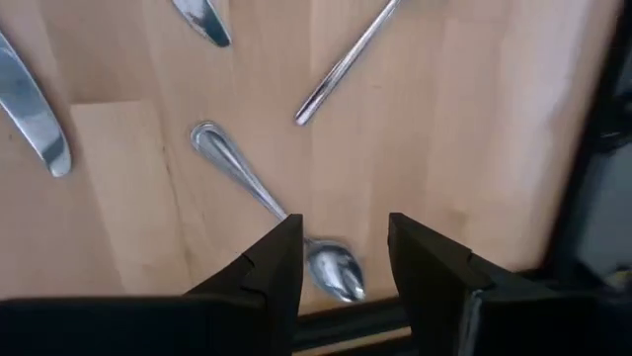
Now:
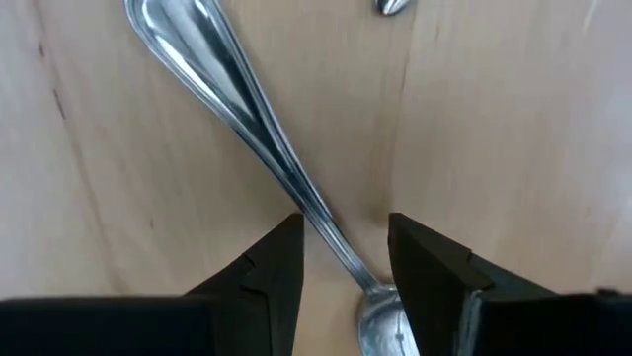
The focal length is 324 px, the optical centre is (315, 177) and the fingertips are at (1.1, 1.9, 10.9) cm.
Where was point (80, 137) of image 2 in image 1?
[175, 182]
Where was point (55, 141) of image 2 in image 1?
[164, 184]
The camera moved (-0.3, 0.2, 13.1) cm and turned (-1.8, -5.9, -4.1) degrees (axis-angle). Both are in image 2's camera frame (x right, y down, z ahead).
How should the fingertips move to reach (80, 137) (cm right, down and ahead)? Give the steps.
Match in image 1: (175, 182)
Lens distortion: small
With the camera's turn undone = (175, 182) rotated by (1.8, 5.9, 4.1) degrees = (213, 163)
Disparity in x = 213 - 80 = 133 px
Pixels from centre = 213 - 315 = -102 px
Depth = (focal length · move right - pixels from centre · move ahead) / disparity = (324 · (-0.3) - (-102) · 13.1) / 133 = (-97.2 - (-1336.2)) / 133 = 1239 / 133 = 9.3 cm
Right of the camera = (x - centre x) · depth / focal length = (80 - 315) · 9.3 / 324 = -6.7 cm
Down from the camera = (y - centre y) · depth / focal length = (137 - 177) · 9.3 / 324 = -1.1 cm
From the fingertips = (right, down, depth) - fingertips = (-6.7, -1.1, 9.3) - (1.1, 1.9, 10.9) = (-7.8, -3.0, -1.6) cm
Between the fingers? no
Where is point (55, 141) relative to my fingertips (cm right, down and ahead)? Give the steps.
Match in image 1: (164, 184)
Lens distortion: small
With the camera's turn undone = (164, 184) rotated by (1.8, 5.9, 4.1) degrees = (203, 165)
Disparity in x = 203 - 55 = 148 px
Pixels from centre = 203 - 315 = -112 px
Depth = (focal length · move right - pixels from centre · move ahead) / disparity = (324 · (-0.3) - (-112) · 13.1) / 148 = (-97.2 - (-1467.2)) / 148 = 1370 / 148 = 9.3 cm
Right of the camera = (x - centre x) · depth / focal length = (55 - 315) · 9.3 / 324 = -7.5 cm
Down from the camera = (y - centre y) · depth / focal length = (141 - 177) · 9.3 / 324 = -1.0 cm
From the fingertips = (right, down, depth) - fingertips = (-7.5, -1.0, 9.3) - (1.1, 1.9, 10.9) = (-8.6, -2.9, -1.6) cm
Between the fingers? no
